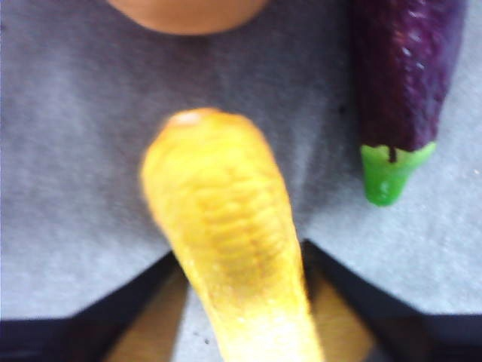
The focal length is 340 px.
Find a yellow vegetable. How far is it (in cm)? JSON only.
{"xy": [227, 234], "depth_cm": 10.1}
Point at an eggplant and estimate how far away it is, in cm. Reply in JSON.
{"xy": [403, 84], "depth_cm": 11.1}
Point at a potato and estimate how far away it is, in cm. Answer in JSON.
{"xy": [189, 15], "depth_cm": 8.6}
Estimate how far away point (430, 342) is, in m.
0.088
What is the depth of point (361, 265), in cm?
16.1
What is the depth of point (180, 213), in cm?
10.1
